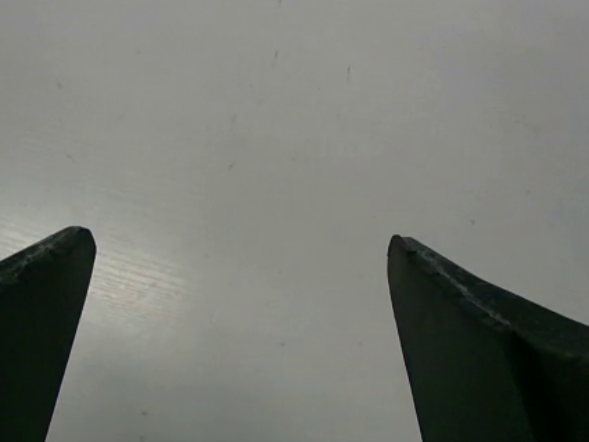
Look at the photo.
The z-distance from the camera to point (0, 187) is 35.8 centimeters.
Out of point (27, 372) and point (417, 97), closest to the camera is point (27, 372).
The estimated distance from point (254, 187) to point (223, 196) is 2.4 centimeters.
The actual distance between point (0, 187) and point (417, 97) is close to 33.7 centimeters.
